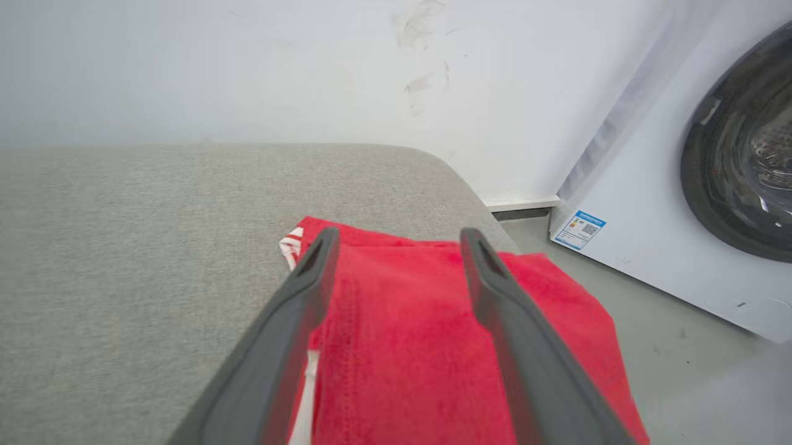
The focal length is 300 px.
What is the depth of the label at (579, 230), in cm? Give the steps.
Actual size: about 10.6 cm
Opposite edges: (567, 245), (592, 216)
Size in the image = sqrt((592 - 567)^2 + (245 - 216)^2) = 38 px
Distance = focal length * actual size / size in the image = 300 * 10.6 / 38 = 83.7 cm
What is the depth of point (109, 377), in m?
0.142
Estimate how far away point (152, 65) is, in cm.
39.5
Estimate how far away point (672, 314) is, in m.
0.753
